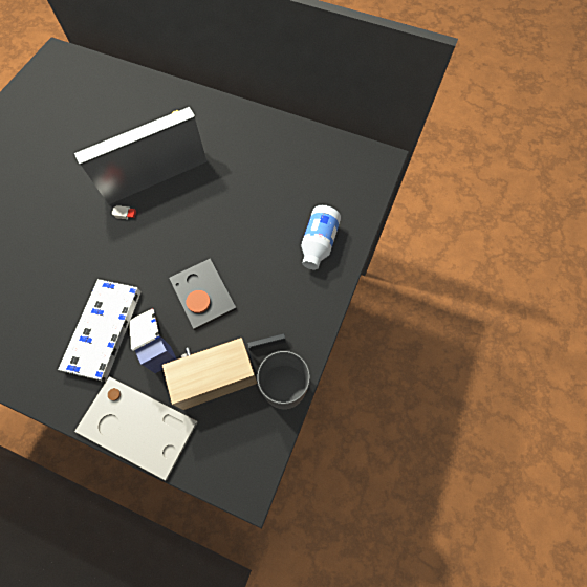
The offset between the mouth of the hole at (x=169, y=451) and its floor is 4 mm.
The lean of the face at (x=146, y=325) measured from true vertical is 47°.
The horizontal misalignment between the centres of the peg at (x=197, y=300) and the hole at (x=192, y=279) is 48 mm.
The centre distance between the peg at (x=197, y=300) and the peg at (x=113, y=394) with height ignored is 202 mm.
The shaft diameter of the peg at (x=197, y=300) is 41 mm.
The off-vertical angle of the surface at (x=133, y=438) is 90°.
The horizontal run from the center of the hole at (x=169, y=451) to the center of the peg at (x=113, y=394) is 131 mm.
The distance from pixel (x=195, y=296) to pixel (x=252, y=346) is 141 mm.
